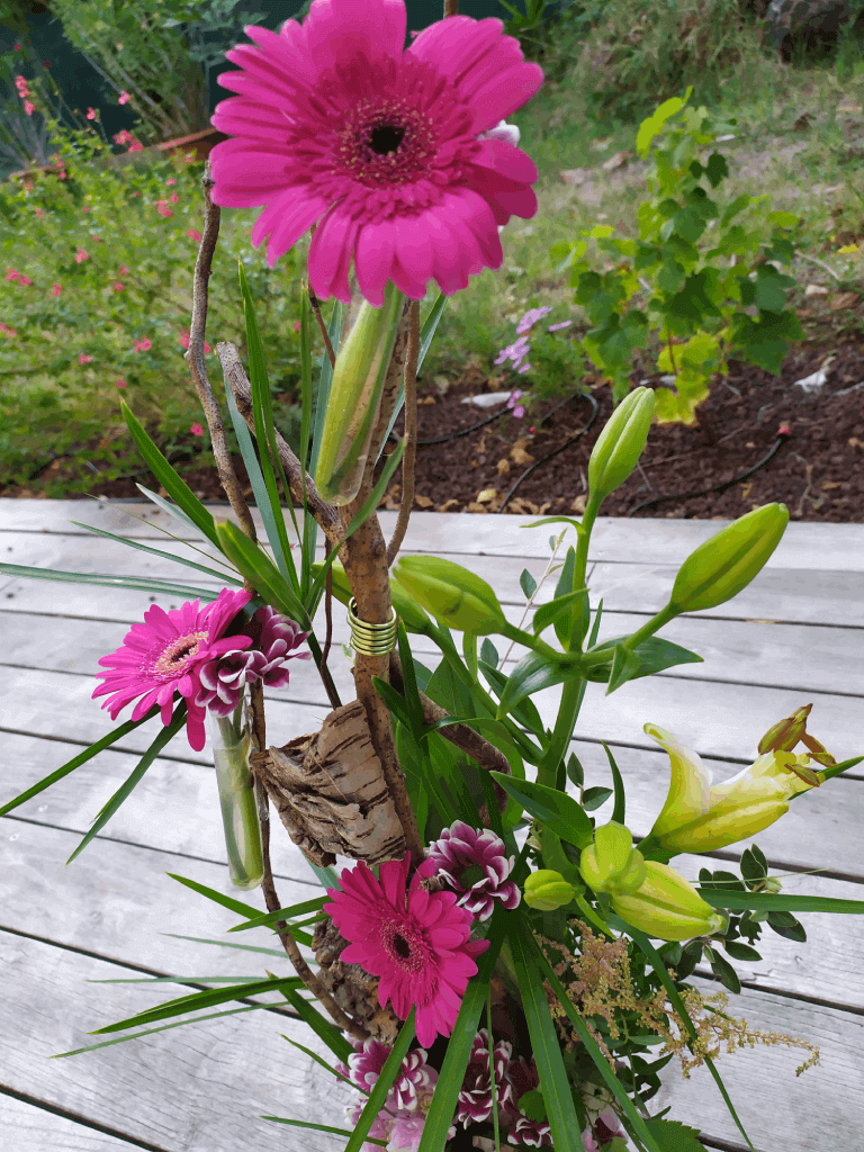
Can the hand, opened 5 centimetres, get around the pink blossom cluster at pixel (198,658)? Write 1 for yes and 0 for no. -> 0
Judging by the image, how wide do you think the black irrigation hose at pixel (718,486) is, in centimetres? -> About 1.6 centimetres across.
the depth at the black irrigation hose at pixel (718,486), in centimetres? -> Looks like 208.0 centimetres.
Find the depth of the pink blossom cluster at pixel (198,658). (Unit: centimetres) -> Its depth is about 54.3 centimetres.
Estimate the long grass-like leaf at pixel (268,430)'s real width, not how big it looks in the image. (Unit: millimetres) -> I'd put it at 8 millimetres.
